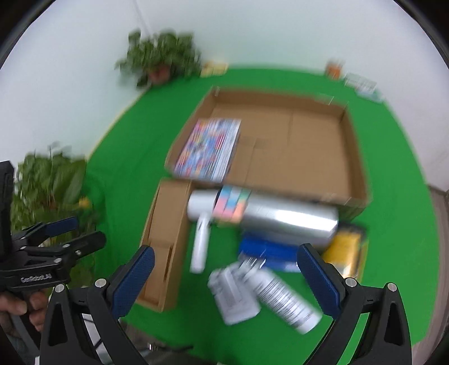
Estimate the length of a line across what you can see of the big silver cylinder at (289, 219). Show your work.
Physical size ≈ 7.8 cm
Endpoints: (285, 243), (294, 199)
Apparent size = √((294 - 285)² + (243 - 199)²) = 45 px
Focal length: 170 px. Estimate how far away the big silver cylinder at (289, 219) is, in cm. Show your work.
Depth = focal length × physical size / apparent size = 170 × 7.8 / 45 = 29.5 cm
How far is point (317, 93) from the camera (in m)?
0.537
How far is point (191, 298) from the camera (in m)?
0.301
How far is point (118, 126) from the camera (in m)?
0.679
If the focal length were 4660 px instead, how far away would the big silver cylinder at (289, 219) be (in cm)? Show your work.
Depth = focal length × physical size / apparent size = 4660 × 7.8 / 45 = 807.7 cm
